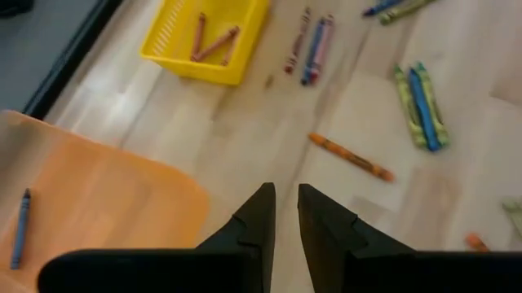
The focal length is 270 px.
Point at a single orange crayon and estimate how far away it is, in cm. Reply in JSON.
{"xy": [351, 157], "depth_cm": 26.0}
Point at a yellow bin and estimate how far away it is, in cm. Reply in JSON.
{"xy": [206, 36], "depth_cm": 34.3}
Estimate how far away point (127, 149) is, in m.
0.321
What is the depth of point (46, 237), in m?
0.306
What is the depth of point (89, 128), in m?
0.342
